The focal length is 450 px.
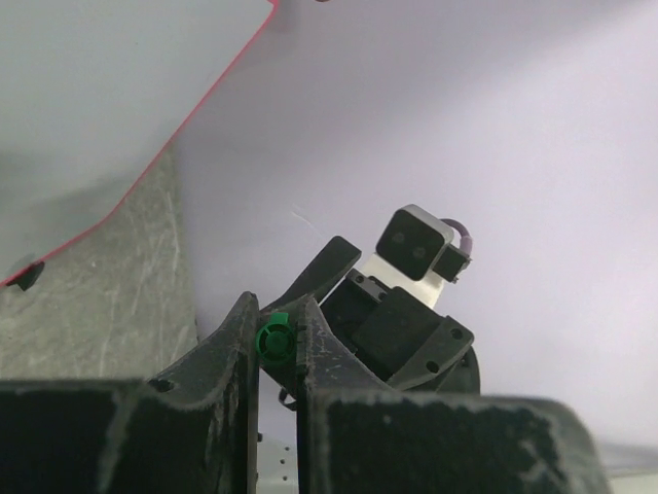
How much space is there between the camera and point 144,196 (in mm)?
631

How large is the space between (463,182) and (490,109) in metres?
0.126

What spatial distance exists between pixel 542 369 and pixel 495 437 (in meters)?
0.844

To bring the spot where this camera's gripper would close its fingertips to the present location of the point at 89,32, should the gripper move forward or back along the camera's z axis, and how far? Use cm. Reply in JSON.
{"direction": "forward", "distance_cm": 2.6}

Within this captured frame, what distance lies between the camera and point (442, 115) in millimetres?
755

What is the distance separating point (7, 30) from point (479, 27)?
0.757 meters

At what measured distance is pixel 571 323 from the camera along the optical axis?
76.6 cm

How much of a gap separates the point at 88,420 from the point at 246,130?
79.8cm

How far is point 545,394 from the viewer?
2.546ft

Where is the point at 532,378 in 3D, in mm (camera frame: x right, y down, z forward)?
(347, 225, 777)

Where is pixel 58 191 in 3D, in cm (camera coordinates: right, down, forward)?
(-18.2, -3.7, 28.5)

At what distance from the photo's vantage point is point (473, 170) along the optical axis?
757mm

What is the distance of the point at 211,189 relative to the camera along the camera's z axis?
0.800 m

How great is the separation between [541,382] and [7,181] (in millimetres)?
814

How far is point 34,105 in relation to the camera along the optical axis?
0.181m

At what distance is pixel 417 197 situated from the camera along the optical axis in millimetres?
768

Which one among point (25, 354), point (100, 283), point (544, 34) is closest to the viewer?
point (25, 354)

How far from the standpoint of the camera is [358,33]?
2.492 ft

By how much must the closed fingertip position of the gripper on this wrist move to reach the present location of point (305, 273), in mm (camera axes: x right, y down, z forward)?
(1, -2, 130)

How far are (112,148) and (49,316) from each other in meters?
0.215

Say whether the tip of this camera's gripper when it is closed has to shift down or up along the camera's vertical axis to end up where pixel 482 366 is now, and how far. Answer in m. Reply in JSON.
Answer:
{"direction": "down", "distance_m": 0.190}

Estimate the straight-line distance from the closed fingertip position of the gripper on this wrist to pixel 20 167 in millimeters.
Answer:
166

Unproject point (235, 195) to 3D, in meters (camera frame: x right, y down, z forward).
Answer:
(-0.169, -0.094, 0.797)

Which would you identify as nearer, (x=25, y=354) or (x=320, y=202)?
(x=25, y=354)

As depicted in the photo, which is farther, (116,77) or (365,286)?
(365,286)

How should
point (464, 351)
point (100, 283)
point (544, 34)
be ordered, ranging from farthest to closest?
point (544, 34) → point (100, 283) → point (464, 351)
